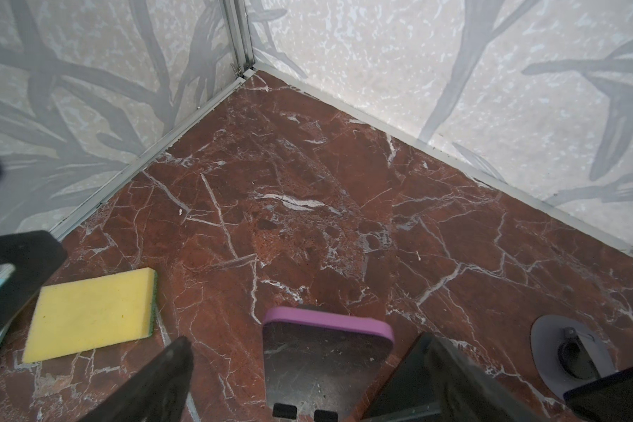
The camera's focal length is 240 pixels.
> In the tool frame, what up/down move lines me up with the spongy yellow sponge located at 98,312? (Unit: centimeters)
11.7 cm down
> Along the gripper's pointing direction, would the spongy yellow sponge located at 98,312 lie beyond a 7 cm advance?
yes
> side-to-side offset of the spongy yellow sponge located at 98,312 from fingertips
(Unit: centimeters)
22.0 cm left
